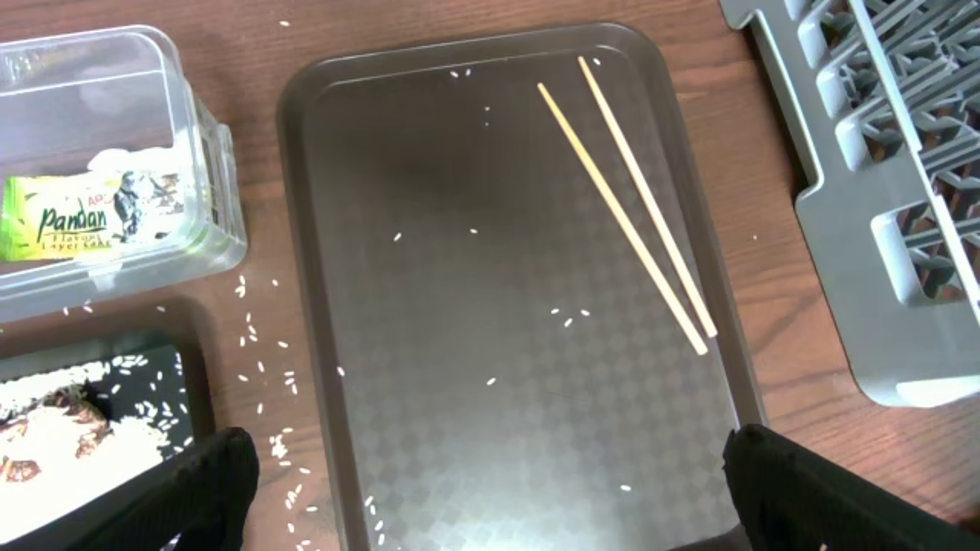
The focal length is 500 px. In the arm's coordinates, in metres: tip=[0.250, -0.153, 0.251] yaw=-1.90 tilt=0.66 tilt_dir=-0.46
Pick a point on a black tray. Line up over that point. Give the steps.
Black tray: pixel (556, 456)
Spot straight below the gripper: (452, 395)
Error right in the picture: about 0.073 m
Error up in the picture: about -0.042 m
Picture right, in the arm's axes = (cos(yaw), sin(yaw)) = (cos(-1.90), sin(-1.90)) = (-0.323, -0.946)
Picture up, in the arm's axes = (-sin(yaw), cos(yaw)) = (0.946, -0.323)
Move = error right * picture right + error up * picture up = 0.073 * (-0.323, -0.946) + (-0.042) * (0.946, -0.323) = (-0.063, -0.055) m
New position = tip + move = (0.250, -0.153) + (-0.063, -0.055) = (0.187, -0.208) m
Length of the move = sqrt((-0.063)^2 + (-0.055)^2) = 0.084 m
Lined up already (within 0.02 m)? 0.084 >= 0.02, so no
